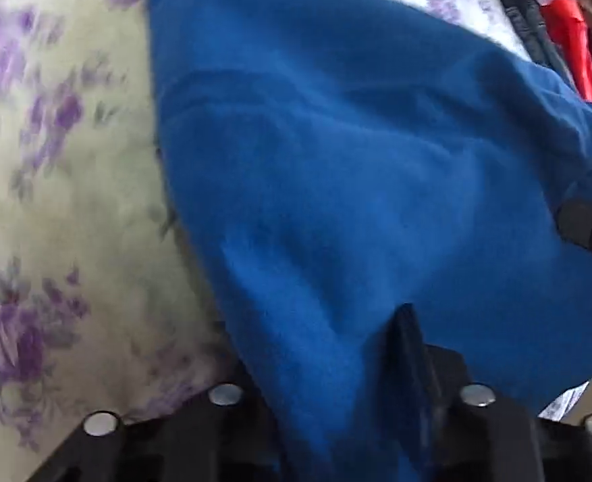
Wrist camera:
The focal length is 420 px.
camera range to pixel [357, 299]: 0.109 meters
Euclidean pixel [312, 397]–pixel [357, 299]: 0.030 meters
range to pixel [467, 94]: 0.142 meters
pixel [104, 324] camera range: 0.108 meters
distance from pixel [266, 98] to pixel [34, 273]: 0.085 meters
